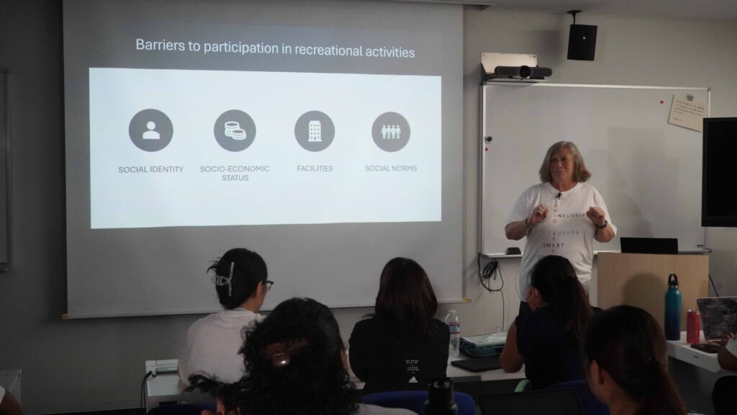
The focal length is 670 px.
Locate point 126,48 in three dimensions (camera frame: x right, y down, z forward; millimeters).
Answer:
(-1510, -990, 4176)

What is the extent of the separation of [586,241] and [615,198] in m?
1.18

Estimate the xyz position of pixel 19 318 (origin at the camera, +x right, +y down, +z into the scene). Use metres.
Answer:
(-2.20, 0.70, 4.22)

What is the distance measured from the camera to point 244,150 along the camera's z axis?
14.3 feet

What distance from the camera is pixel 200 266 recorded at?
4336mm

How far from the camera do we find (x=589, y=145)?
16.4 feet

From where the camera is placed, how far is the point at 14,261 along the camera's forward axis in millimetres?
4203

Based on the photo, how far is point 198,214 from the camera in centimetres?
430

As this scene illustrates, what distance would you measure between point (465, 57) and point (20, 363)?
142 inches

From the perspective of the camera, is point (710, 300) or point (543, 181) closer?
point (710, 300)

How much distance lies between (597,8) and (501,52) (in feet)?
2.56

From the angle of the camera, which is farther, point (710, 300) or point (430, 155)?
point (430, 155)

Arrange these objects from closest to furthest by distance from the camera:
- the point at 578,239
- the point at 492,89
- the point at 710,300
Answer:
1. the point at 710,300
2. the point at 578,239
3. the point at 492,89

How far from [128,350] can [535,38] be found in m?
3.59

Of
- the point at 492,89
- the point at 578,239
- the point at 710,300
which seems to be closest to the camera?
the point at 710,300

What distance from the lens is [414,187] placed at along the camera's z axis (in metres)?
4.61

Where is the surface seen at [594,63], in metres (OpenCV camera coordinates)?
(1.70, -1.09, 5.04)

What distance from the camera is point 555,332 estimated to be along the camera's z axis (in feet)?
8.39

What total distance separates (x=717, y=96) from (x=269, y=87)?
138 inches

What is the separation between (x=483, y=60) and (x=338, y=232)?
5.22 feet

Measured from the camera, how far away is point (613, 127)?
5.04 metres

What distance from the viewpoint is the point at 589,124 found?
4996mm

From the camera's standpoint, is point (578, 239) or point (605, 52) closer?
point (578, 239)
